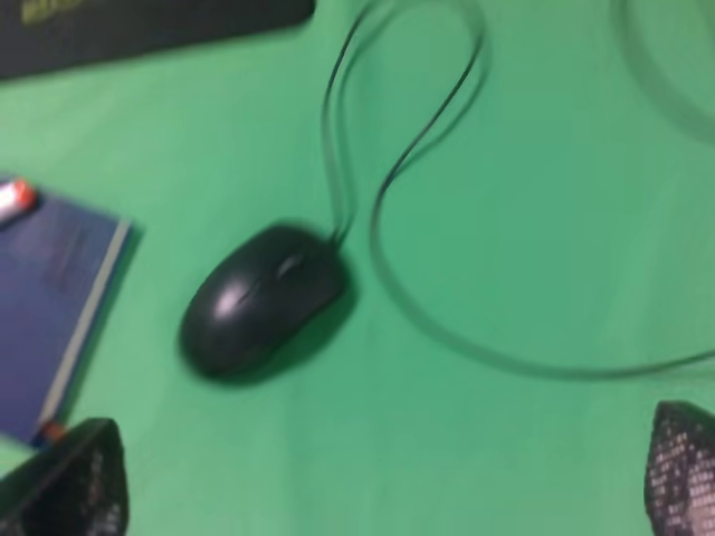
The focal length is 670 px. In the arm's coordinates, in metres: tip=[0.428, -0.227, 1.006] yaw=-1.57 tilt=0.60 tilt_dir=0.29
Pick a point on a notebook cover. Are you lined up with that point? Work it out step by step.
Notebook cover: pixel (60, 251)
Where the gripper would land if lowered straight down: (452, 408)
Error right in the image ≈ -0.241 m
Error up in the image ≈ 0.097 m
Image right, in the arm's axes = (cos(yaw), sin(yaw)) = (cos(-1.57), sin(-1.57)) = (0.001, -1.000)
Image up, in the arm's axes = (-sin(yaw), cos(yaw)) = (1.000, 0.001)
Move = error right × image right + error up × image up = -0.241 × (0.001, -1.000) + 0.097 × (1.000, 0.001) = (0.097, 0.241) m
Target = tip + move = (0.428, -0.227) + (0.097, 0.241) = (0.525, 0.014) m
Distance to move = √(0.097² + 0.241²) = 0.260 m
Lined up (within 0.02 m)? 0.260 ≥ 0.02, so no
